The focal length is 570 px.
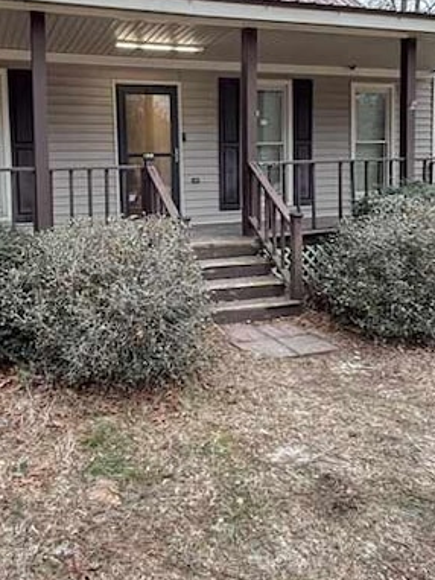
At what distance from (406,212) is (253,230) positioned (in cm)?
164

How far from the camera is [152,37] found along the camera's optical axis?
6.71 metres

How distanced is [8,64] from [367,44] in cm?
487

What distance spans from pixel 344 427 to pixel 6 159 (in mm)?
5341

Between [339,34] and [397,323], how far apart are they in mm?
3582

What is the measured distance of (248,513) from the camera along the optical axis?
9.37ft

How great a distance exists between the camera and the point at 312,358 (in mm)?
4930

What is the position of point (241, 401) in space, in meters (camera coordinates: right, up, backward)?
(0.14, -0.73, -4.08)

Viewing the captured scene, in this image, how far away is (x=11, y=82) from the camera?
6.83 meters

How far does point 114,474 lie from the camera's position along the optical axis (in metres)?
3.13

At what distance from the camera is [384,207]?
6.19 m

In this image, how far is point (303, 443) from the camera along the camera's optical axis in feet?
11.7

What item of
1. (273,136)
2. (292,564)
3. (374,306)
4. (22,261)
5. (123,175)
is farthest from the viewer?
(273,136)

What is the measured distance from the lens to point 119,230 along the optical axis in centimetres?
464

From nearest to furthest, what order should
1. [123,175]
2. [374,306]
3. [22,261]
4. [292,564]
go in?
1. [292,564]
2. [22,261]
3. [374,306]
4. [123,175]

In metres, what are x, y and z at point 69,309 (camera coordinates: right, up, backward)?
(-1.06, -0.12, -4.00)

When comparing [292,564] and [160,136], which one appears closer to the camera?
[292,564]

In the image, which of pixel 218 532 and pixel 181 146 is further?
pixel 181 146

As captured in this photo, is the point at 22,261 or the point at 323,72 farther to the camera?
the point at 323,72

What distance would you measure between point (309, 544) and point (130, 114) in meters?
6.47

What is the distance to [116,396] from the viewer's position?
3995mm

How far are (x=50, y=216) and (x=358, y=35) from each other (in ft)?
14.3

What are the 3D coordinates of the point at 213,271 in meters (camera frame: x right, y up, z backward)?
(-0.06, 0.22, -5.97)
